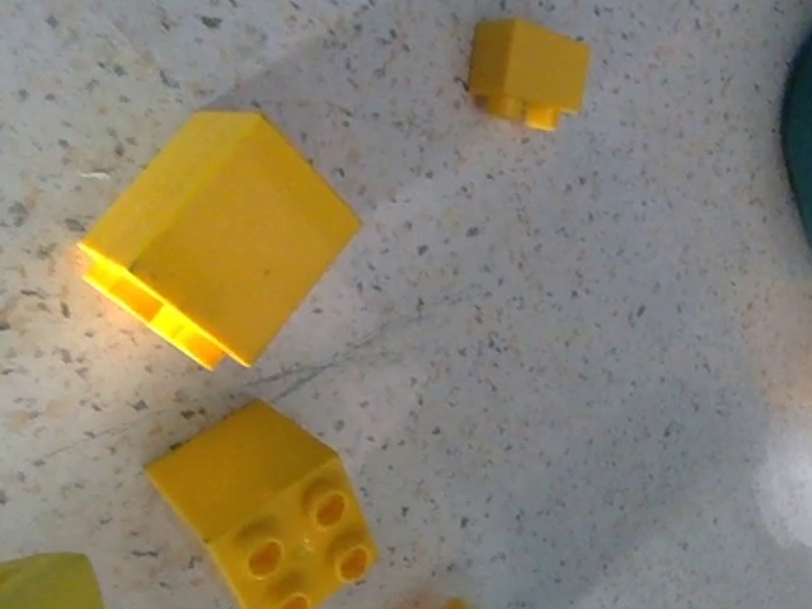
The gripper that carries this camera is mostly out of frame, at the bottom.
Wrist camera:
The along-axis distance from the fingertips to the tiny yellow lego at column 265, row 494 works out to 4.7 cm.
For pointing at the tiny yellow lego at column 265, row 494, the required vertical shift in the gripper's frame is down.
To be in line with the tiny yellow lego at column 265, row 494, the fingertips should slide 3.9 cm left.
